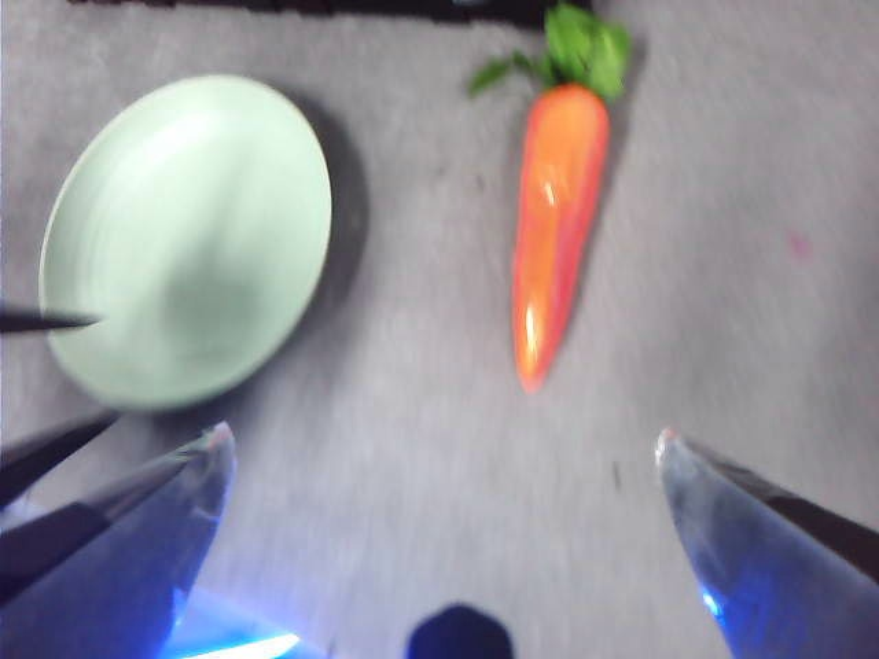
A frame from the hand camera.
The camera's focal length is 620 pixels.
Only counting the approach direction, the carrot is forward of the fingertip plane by 22 cm.
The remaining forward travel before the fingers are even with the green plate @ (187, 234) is 27 cm.
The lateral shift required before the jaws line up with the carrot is 7 cm right.
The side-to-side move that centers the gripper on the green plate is 16 cm left.
